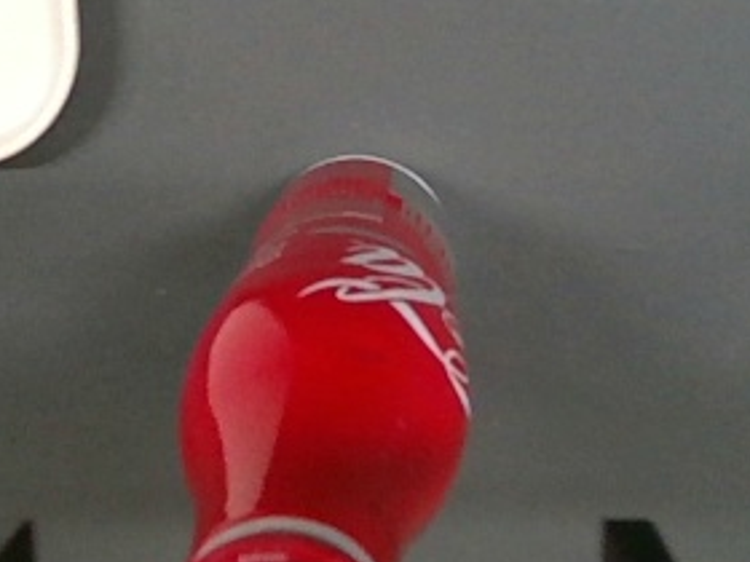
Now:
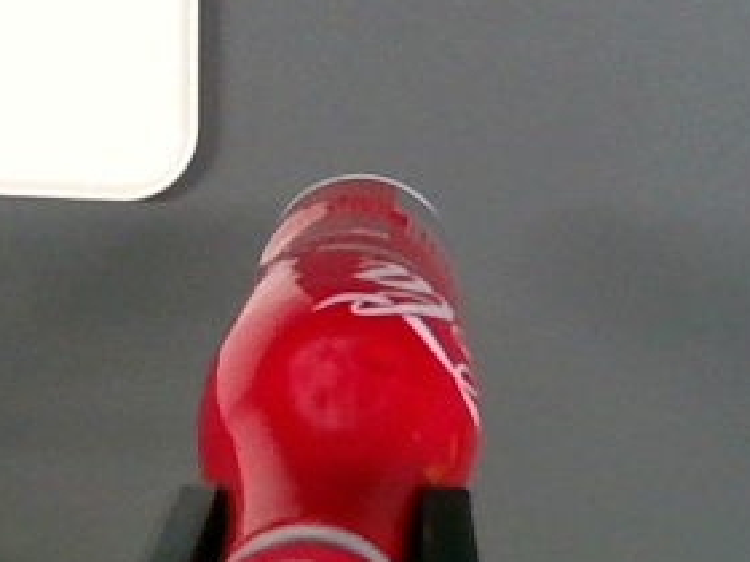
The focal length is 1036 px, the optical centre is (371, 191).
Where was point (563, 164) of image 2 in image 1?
[702, 77]
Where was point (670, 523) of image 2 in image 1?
out of view
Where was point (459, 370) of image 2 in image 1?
moved
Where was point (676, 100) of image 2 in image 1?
out of view
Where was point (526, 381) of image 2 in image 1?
[642, 436]
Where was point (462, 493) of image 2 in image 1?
on the gripper
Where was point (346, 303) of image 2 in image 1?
moved
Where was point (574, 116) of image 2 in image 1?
out of view
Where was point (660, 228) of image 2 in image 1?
out of view
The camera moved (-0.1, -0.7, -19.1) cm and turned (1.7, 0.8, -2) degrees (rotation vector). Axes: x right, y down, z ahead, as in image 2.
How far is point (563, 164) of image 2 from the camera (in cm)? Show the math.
In image 1: (702, 77)
Lens distortion: small
With the camera's turn undone = (702, 77) rotated by (-1.7, -0.8, 2) degrees = (688, 120)
Disparity in x = 688 - 563 = 125 px
Pixels from centre = 688 - 371 = 317 px
Depth = (focal length * move right - pixels from centre * move ahead) / disparity = (1036 * (-0.1) - 317 * (-19.1)) / 125 = (-103.6 - (-6054.7)) / 125 = 5951.1 / 125 = 47.6 cm
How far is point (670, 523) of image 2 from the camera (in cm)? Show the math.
In image 1: out of view, so can't triangulate
Depth by eye ~ 50.5 cm
